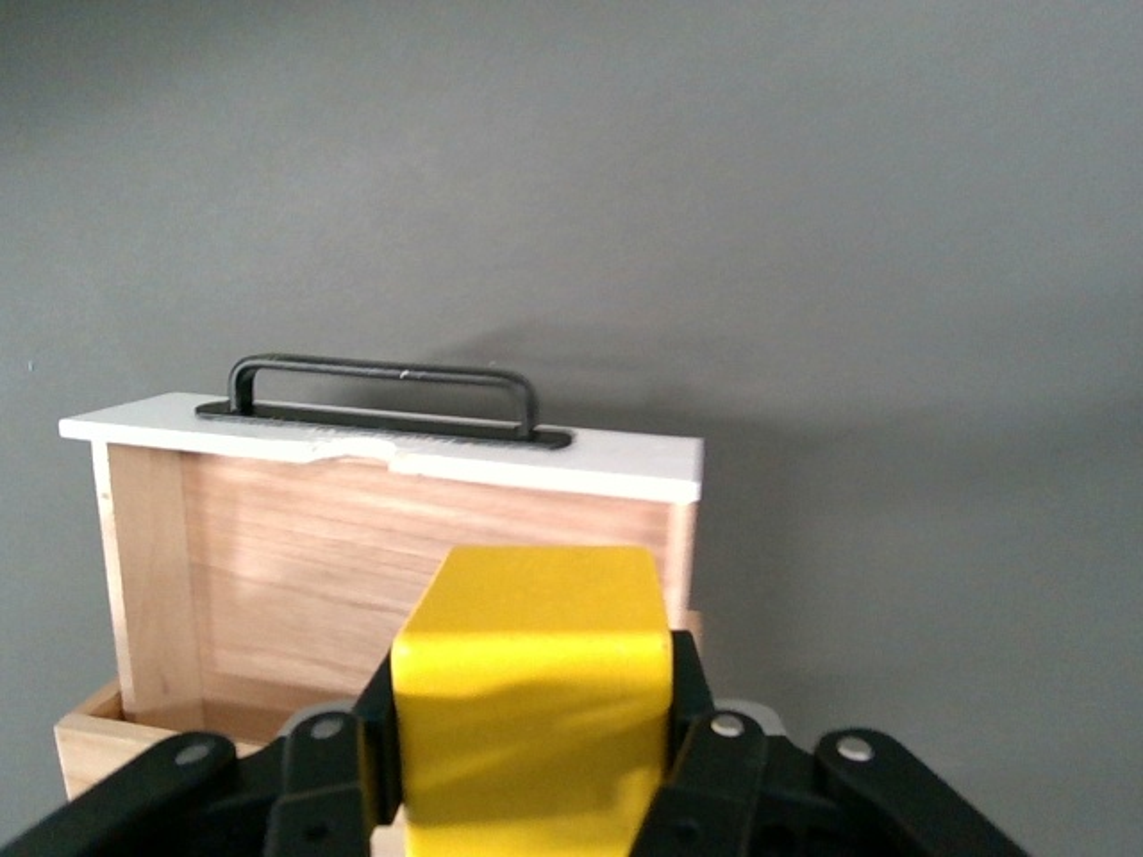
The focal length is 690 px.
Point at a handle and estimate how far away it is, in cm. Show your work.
Position in the image: (240, 406)
Edge pixels: (230, 382), (538, 409)
Size in pixels = sqrt((538 - 230)^2 + (409 - 382)^2) = 309 px
Physical size: about 15.8 cm
Depth = focal length * physical size / size in pixels = 690 * 15.8 / 309 = 35.3 cm
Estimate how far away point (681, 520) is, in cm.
31.4
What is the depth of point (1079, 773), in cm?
49.8
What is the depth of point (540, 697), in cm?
11.9
